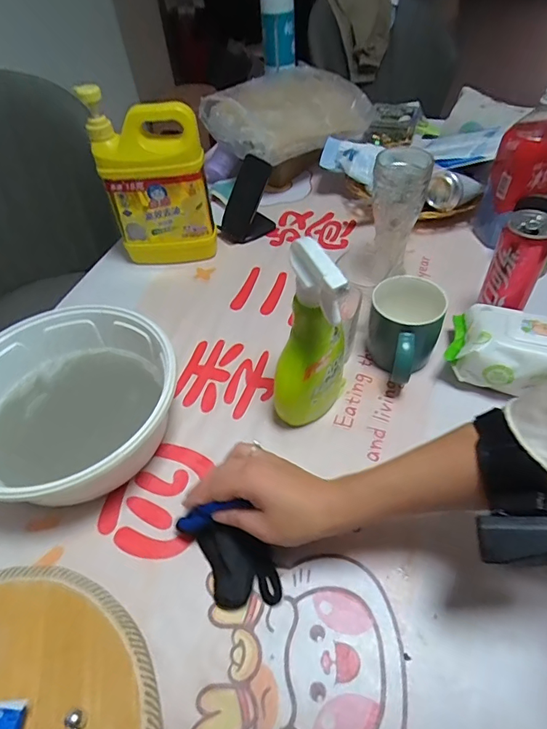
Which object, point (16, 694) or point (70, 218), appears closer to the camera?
point (16, 694)

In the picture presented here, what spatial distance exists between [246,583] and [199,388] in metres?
0.23

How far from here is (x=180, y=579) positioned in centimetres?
41.7

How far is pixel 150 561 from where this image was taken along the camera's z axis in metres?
0.43

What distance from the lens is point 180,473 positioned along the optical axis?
0.49 meters

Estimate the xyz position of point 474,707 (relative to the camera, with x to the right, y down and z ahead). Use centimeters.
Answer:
(15.2, 26.0, 34.6)

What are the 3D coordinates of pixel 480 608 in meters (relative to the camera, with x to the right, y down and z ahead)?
(0.175, 0.206, 0.386)

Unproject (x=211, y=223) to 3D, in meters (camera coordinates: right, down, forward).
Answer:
(-0.096, -0.218, 0.706)

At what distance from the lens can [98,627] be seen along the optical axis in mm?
391

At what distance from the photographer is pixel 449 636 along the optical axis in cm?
37.5

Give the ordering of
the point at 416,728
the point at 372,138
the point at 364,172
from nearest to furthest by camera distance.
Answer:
the point at 416,728, the point at 364,172, the point at 372,138

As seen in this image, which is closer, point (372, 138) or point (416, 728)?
point (416, 728)

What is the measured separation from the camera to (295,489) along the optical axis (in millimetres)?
372

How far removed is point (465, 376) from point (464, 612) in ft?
0.80

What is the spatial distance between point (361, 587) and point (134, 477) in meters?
0.25

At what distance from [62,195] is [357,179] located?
2.487ft

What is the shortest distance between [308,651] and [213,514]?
0.14 metres

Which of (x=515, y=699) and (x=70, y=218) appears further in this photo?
(x=70, y=218)

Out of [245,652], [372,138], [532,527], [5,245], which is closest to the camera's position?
[532,527]

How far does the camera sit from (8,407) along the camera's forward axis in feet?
1.64

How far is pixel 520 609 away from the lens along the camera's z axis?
383 millimetres

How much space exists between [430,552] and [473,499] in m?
0.12

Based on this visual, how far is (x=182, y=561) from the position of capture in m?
0.43
